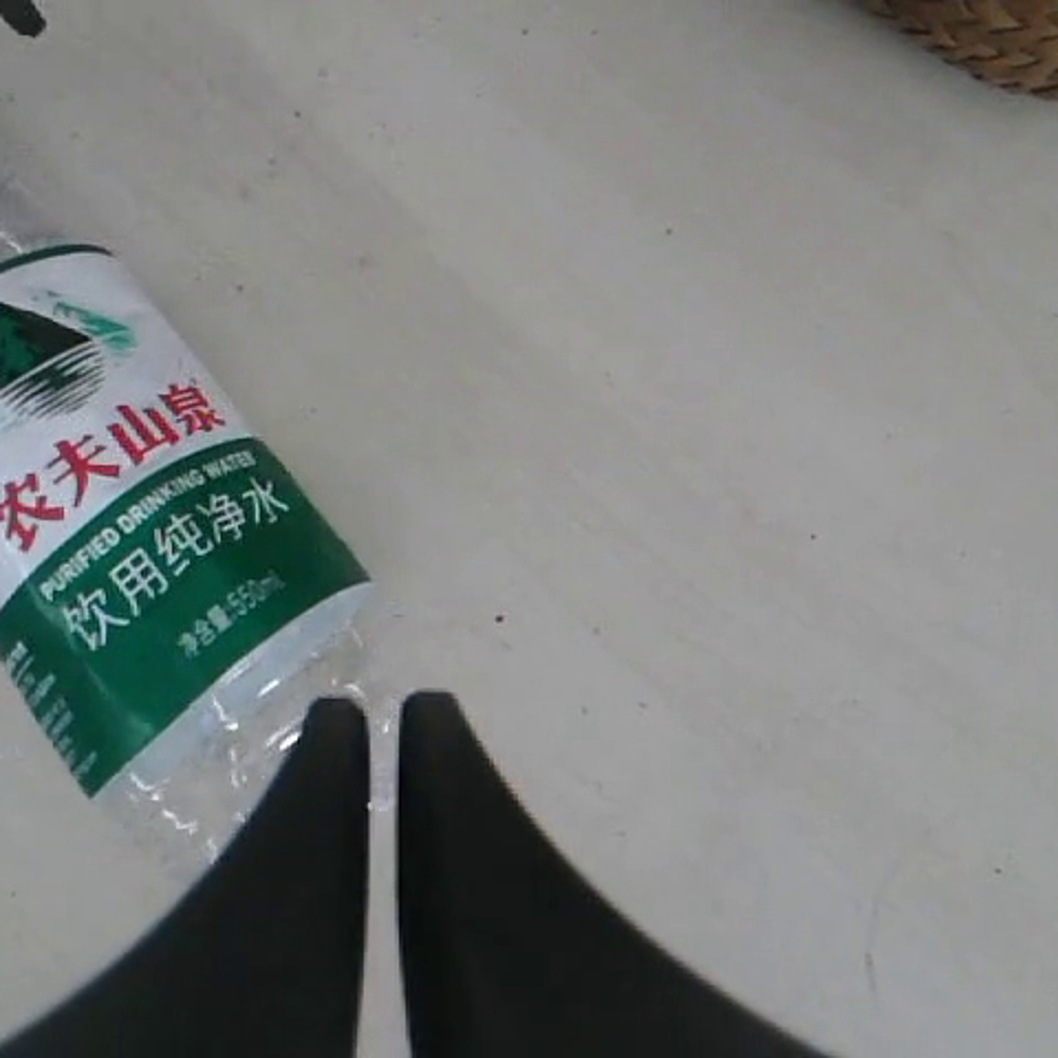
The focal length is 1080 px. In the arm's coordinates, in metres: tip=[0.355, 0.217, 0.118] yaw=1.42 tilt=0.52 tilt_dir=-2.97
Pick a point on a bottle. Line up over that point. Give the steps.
Bottle: at (82, 508)
Going straight down, the gripper lands at: (468, 701)
Offset right in the picture ≈ -0.062 m
Offset up in the picture ≈ 0.036 m
Picture right, in the arm's axes = (cos(yaw), sin(yaw)) = (cos(1.42), sin(1.42)) = (0.150, 0.989)
Picture up, in the arm's axes = (-sin(yaw), cos(yaw)) = (-0.989, 0.150)
Move = offset right × picture right + offset up × picture up = -0.062 × (0.150, 0.989) + 0.036 × (-0.989, 0.150) = (-0.045, -0.056) m
Target = tip + move = (0.355, 0.217) + (-0.045, -0.056) = (0.310, 0.161) m
Length of the move = √((-0.045)² + (-0.056)²) = 0.072 m
Lined up already (within 0.02 m)? 0.072 ≥ 0.02, so no
